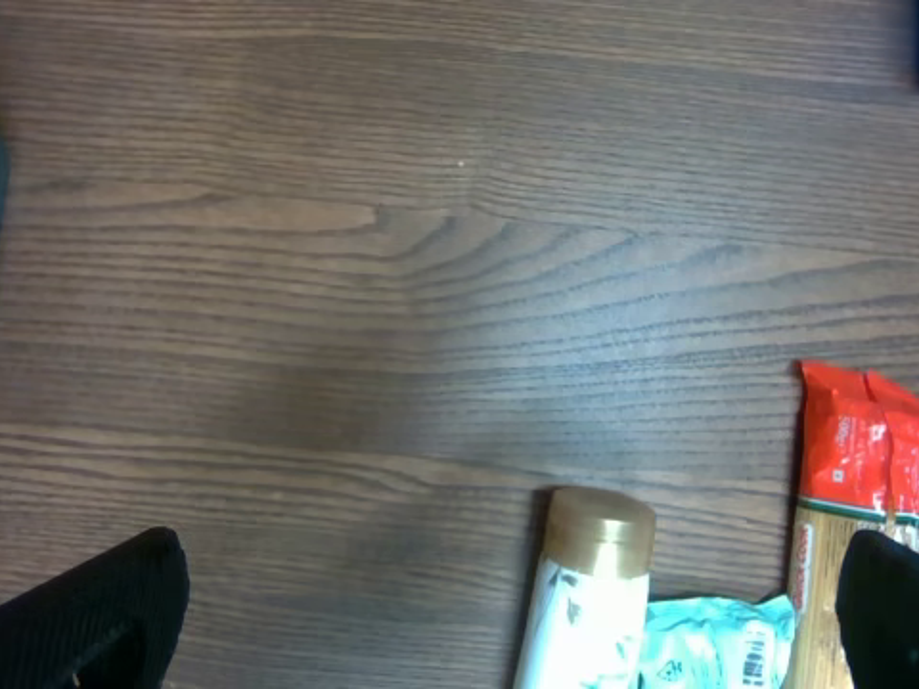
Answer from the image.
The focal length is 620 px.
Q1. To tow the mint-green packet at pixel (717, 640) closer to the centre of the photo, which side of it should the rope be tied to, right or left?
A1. left

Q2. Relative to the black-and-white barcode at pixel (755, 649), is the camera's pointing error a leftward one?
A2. yes

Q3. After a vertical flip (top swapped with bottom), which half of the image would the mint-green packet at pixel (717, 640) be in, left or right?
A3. right

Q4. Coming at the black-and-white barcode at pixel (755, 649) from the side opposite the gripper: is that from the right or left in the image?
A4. right

